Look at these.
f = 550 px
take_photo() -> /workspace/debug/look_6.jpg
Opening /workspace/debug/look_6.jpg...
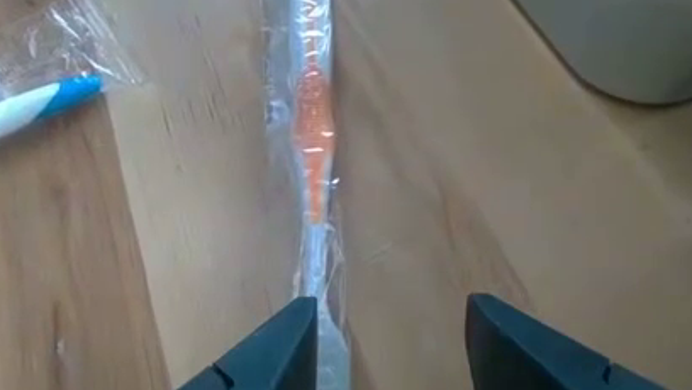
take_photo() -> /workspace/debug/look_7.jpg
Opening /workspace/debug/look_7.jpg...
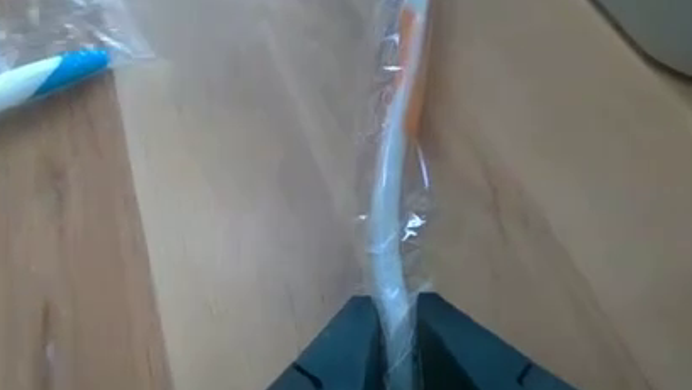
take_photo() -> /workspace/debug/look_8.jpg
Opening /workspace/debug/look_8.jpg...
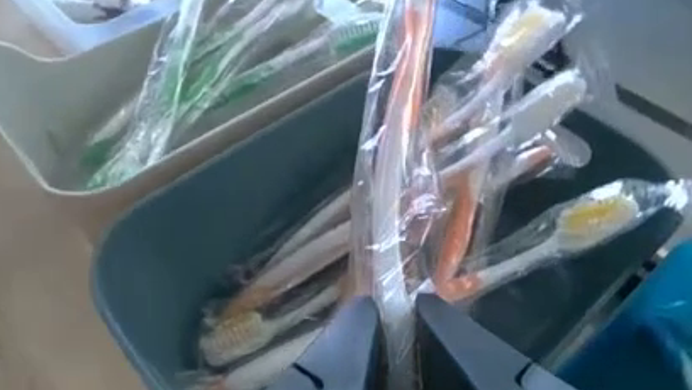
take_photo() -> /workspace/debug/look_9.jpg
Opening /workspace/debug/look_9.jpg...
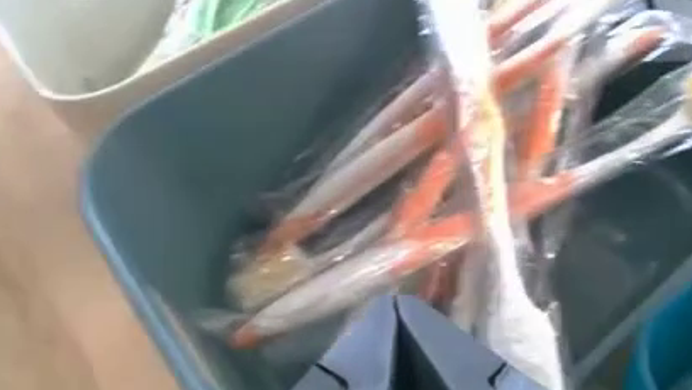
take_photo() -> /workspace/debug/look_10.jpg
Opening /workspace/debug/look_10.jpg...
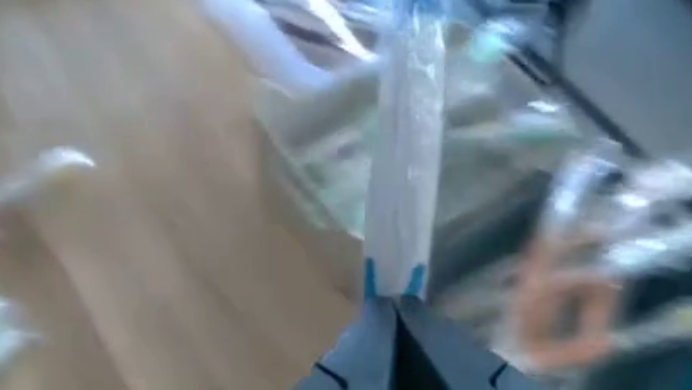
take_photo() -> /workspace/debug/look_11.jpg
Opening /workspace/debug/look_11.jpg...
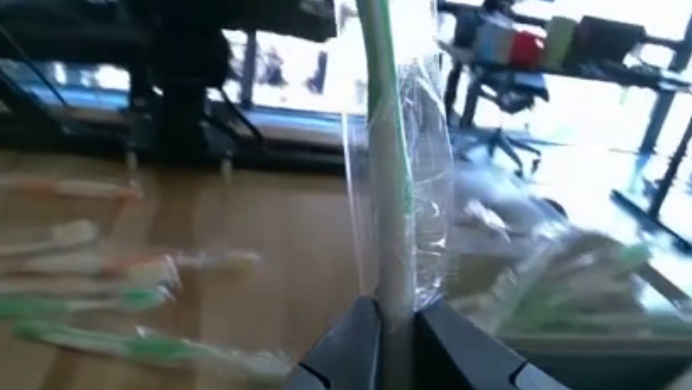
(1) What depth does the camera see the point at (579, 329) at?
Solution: I'd estimate 37.2 centimeters.
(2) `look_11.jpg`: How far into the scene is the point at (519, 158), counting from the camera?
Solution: I'd say 358.3 centimeters.
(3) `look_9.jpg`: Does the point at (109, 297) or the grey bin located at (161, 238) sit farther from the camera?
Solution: The more distant is the point at (109, 297).
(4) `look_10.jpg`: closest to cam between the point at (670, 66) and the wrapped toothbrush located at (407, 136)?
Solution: The wrapped toothbrush located at (407, 136).
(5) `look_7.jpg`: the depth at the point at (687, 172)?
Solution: 12.9 centimeters from the camera.
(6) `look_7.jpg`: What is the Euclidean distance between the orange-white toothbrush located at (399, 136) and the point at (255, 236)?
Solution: roughly 4.3 centimeters
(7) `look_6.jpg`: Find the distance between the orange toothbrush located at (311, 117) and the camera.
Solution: 16.4 centimeters.
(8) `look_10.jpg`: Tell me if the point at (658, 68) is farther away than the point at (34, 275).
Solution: yes
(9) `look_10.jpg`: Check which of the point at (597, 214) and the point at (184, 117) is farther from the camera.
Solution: That's the point at (184, 117).
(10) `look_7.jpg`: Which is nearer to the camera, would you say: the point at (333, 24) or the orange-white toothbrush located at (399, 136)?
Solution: The orange-white toothbrush located at (399, 136), by the look of it.
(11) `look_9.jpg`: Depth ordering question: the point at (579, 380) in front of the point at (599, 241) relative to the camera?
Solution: yes
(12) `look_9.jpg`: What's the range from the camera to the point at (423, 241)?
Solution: 16.4 centimeters from the camera.
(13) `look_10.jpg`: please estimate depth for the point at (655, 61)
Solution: About 209.0 centimeters from the camera.
